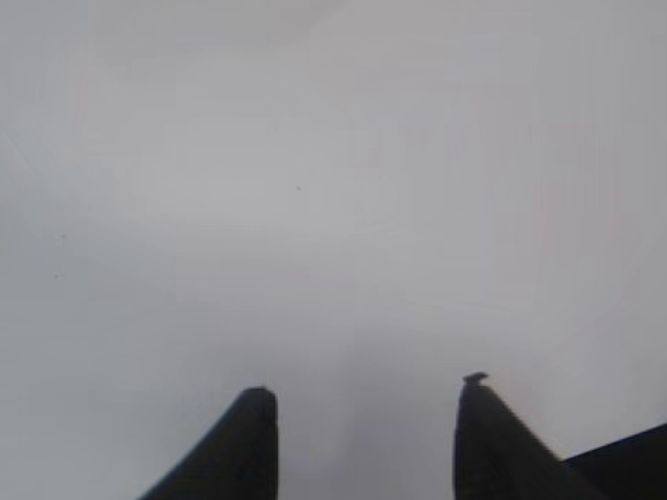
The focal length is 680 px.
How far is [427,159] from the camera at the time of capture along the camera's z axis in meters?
0.313

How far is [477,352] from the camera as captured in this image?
1.040 feet

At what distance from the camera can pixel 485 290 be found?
12.48 inches

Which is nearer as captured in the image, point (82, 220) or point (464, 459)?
point (464, 459)

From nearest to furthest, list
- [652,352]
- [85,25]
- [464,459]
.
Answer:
1. [464,459]
2. [85,25]
3. [652,352]

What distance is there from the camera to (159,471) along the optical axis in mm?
301

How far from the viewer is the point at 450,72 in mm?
314

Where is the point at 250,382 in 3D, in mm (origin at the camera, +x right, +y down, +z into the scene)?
(-37, 59, 305)

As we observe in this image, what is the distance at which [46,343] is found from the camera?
0.969 feet

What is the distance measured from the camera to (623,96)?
324 mm

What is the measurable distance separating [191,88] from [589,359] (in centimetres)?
22.2

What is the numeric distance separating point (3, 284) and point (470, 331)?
8.06 inches

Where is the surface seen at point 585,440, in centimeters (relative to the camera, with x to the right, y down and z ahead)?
(12.0, 9.1, 32.3)

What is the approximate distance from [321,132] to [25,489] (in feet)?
0.652

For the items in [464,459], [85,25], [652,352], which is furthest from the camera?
[652,352]

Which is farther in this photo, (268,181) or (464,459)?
(268,181)

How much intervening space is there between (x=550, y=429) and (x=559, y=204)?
10.7 centimetres

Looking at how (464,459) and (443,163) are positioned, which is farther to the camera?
(443,163)

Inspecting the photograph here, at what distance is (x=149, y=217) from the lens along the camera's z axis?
0.984 ft

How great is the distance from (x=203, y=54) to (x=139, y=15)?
3.1 cm

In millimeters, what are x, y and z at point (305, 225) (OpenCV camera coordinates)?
(-13, -11, 307)

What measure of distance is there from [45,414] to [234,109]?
154 mm

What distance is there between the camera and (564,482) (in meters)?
0.086
